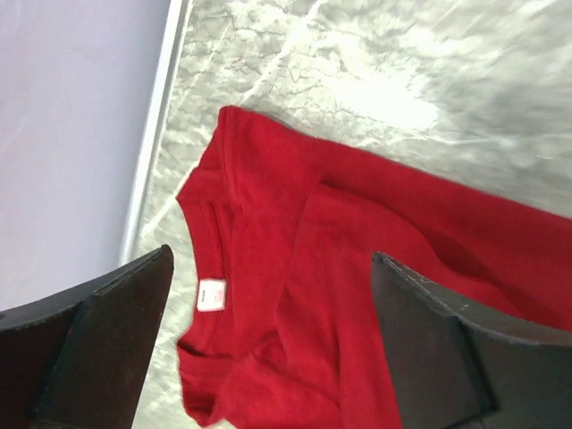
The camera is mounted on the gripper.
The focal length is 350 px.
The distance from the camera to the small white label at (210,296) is 11 inches.
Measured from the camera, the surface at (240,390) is 12 inches away.
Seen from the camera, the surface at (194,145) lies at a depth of 11 inches.
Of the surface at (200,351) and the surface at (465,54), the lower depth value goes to the surface at (465,54).
